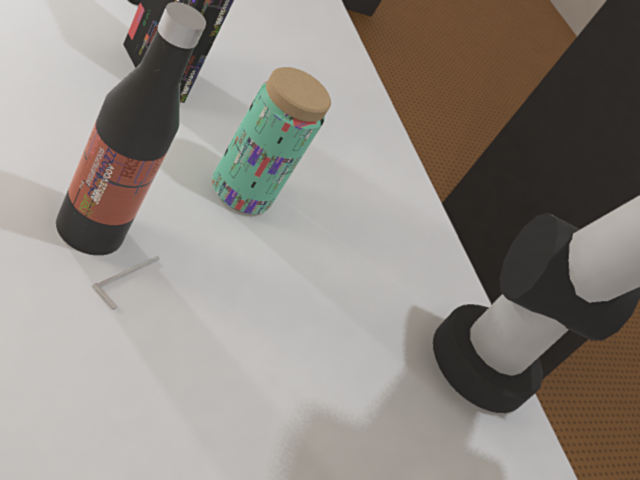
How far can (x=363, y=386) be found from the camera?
0.772 m

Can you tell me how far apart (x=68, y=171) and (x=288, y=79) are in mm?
218

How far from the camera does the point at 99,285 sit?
70.1cm

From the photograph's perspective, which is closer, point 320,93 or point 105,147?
point 105,147

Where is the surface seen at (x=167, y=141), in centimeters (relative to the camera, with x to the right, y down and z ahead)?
(-11.8, -7.6, 65.6)

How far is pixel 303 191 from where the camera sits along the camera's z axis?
926mm

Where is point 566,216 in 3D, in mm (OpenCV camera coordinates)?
(655, -62, 2261)

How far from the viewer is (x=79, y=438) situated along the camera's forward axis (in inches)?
23.82

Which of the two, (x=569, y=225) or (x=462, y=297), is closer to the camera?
(x=569, y=225)

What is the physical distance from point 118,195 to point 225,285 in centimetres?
14.5

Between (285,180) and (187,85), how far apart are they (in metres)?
0.169

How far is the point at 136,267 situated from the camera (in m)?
0.733

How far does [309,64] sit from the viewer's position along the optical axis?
1.118 m

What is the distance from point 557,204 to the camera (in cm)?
229.2

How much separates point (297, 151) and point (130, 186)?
0.611 feet

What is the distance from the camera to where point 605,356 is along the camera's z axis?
2.629 metres

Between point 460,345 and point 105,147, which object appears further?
point 460,345
